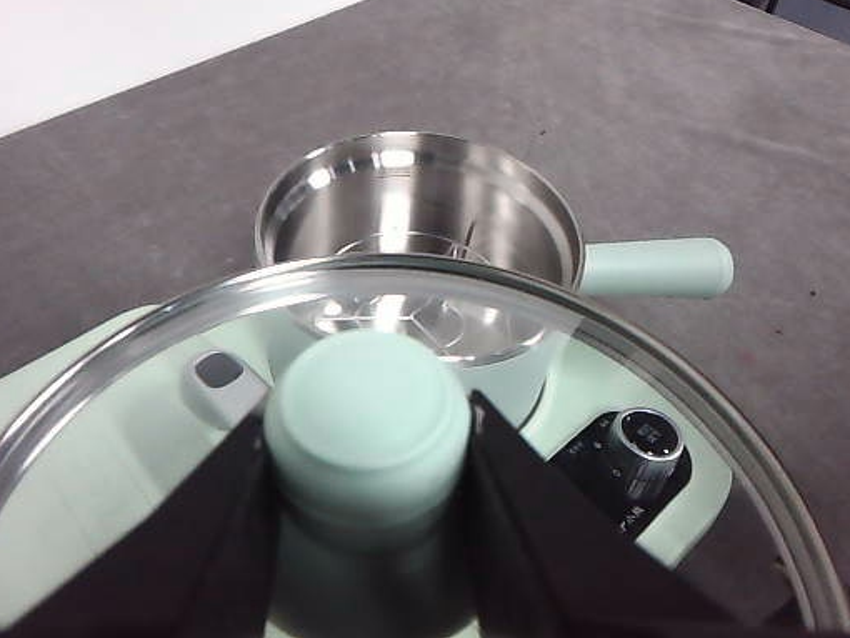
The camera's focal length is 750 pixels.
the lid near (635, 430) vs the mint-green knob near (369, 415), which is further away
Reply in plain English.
That would be the lid.
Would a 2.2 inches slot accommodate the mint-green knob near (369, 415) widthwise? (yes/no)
Yes.
